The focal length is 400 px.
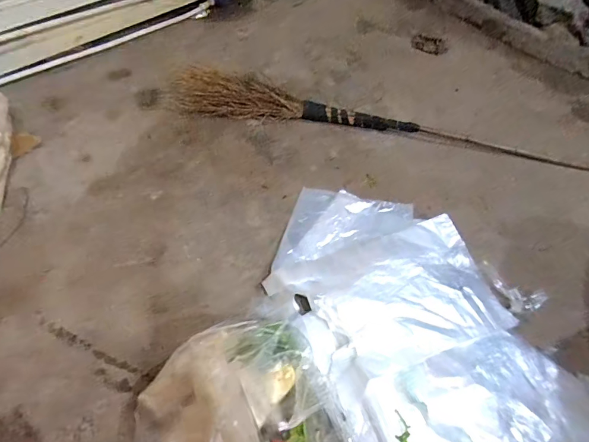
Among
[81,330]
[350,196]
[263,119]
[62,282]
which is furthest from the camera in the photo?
[263,119]

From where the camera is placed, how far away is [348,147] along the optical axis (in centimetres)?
134.3

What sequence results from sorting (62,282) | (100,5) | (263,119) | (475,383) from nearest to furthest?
1. (475,383)
2. (62,282)
3. (263,119)
4. (100,5)

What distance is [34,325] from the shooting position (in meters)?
0.933

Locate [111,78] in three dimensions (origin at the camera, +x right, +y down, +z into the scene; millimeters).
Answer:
(-702, -550, 1570)

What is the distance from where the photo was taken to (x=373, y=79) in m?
1.574

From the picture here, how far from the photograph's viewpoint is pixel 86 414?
0.817m

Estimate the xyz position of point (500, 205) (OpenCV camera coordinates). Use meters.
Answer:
(0.720, -0.053, 1.377)

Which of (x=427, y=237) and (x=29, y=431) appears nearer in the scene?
(x=29, y=431)

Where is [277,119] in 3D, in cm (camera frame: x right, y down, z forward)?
(-5.8, -36.1, 142.4)

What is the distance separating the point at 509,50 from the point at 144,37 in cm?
181.7

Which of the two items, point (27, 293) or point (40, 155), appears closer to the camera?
point (27, 293)

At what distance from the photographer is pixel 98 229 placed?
1117mm

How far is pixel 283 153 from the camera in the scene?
1312 millimetres

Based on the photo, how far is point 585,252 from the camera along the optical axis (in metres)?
1.222

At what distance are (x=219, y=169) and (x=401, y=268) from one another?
66.0cm

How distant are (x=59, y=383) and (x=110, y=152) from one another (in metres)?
0.682

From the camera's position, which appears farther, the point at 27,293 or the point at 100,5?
the point at 100,5

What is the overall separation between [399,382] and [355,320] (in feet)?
0.496

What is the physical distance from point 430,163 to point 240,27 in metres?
1.118

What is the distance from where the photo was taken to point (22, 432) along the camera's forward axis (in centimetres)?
79.8

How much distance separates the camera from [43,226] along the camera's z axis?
110.3cm

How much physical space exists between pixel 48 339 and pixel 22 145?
26.56 inches
